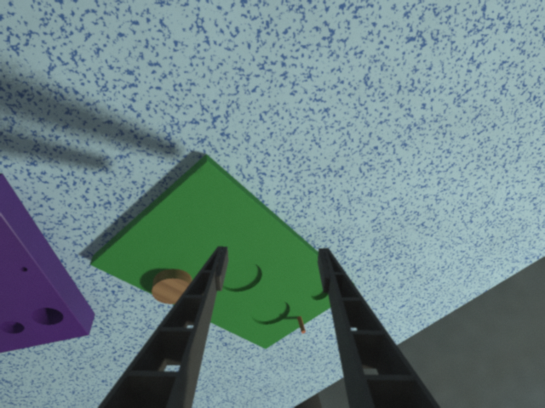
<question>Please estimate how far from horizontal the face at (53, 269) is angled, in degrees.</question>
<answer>90</answer>
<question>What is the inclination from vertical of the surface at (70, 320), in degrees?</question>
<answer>89</answer>
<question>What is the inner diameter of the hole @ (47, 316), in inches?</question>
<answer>0.8</answer>
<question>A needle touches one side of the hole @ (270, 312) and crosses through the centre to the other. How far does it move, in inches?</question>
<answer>1.4</answer>
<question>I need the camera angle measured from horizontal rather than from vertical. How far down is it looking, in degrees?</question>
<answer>52</answer>
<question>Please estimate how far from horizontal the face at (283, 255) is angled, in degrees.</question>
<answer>0</answer>
